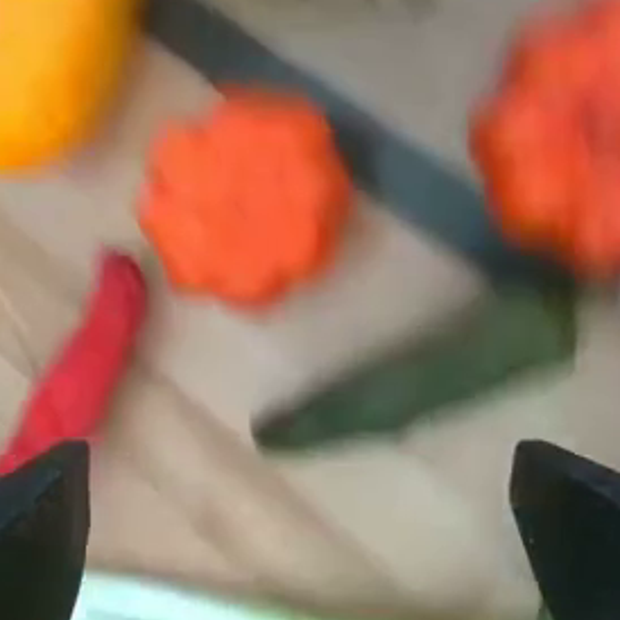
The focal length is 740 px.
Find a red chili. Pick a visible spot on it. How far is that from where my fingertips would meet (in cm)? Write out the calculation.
Where the fingertips would meet: pixel (311, 470), depth ~ 10.9 cm
Red chili: pixel (64, 408), depth ~ 32.2 cm
Forward = object depth - fingertip depth = 32.2 - 10.9 = 21.3 cm
Right of the fingertips ~ -8.8 cm
Down from the fingertips ~ 0.9 cm
Distance = sqrt(forward**2 + right**2 + down**2) = sqrt(21.3**2 + (-8.8)**2 + 0.9**2) = 23.1 cm
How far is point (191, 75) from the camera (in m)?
0.299
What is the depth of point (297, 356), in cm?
30.3
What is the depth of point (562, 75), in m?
0.198
